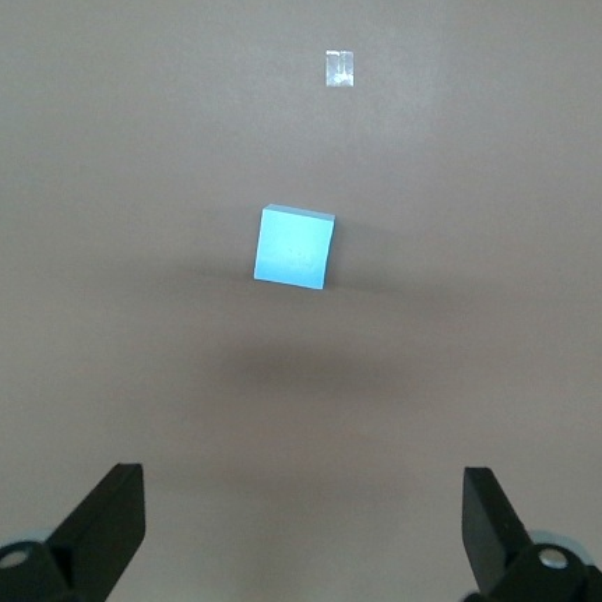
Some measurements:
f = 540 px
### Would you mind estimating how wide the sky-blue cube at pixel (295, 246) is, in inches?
about 2.3 in

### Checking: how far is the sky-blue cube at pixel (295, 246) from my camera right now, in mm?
about 456 mm

